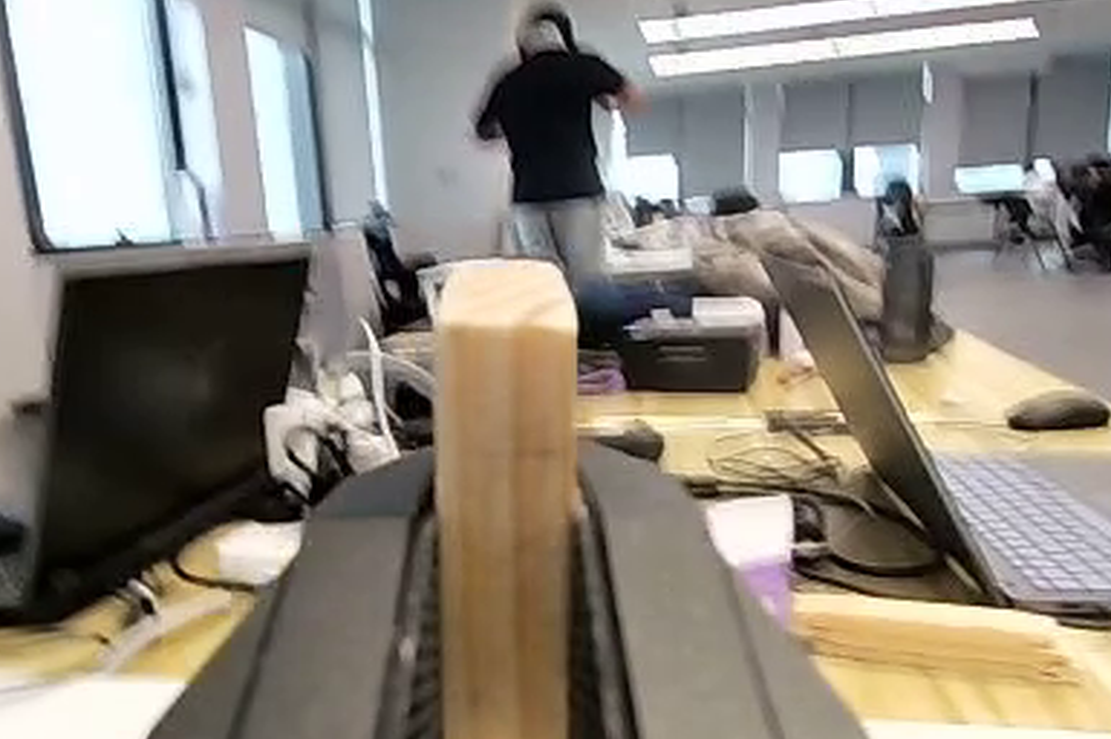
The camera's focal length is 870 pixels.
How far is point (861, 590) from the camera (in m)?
0.60
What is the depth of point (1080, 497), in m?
0.73
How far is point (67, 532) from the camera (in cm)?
62.9
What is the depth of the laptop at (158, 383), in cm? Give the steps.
Real size ≈ 32.1 cm
Edge pixels: (25, 621), (235, 249)
Size in pixels = √((235 - 25)² + (621 - 249)²) = 427 px
Distance = focal length × real size / size in pixels = 870 × 32.1 / 427 = 65.4 cm
